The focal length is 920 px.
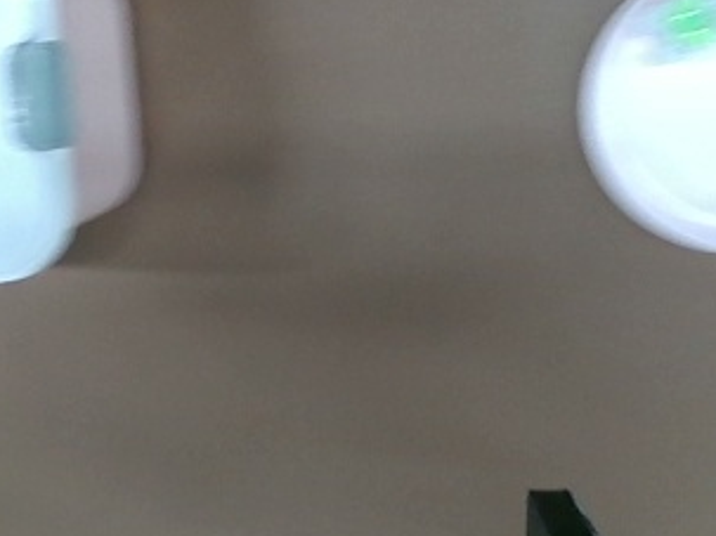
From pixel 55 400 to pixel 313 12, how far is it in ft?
1.31

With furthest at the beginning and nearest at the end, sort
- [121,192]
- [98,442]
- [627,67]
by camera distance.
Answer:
[98,442] → [121,192] → [627,67]

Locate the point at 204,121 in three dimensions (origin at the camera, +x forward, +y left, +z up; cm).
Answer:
(67.5, 11.5, 11.0)

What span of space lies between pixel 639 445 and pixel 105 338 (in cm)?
41.6

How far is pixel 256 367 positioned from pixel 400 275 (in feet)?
0.46

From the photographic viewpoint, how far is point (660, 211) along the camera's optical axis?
0.58m

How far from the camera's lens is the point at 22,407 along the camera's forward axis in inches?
31.26

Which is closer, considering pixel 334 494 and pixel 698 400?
pixel 698 400

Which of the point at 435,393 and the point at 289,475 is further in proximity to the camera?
the point at 289,475

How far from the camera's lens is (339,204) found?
2.165 feet

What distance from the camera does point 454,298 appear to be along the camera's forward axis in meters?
0.65

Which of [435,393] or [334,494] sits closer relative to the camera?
[435,393]

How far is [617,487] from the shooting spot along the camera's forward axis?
2.133ft

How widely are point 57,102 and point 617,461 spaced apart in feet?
1.44

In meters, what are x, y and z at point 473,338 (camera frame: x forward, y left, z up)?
(0.655, -0.081, -0.049)

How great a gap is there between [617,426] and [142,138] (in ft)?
1.32

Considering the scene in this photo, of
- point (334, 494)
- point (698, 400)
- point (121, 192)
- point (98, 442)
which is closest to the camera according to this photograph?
point (698, 400)

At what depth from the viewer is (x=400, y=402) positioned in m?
0.68

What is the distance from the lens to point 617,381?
0.63 metres

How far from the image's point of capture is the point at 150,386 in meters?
0.75

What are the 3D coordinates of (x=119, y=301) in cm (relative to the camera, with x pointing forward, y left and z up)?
(73.8, 19.3, -2.6)

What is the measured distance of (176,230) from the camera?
70.5 centimetres

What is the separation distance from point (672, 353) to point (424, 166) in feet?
0.67
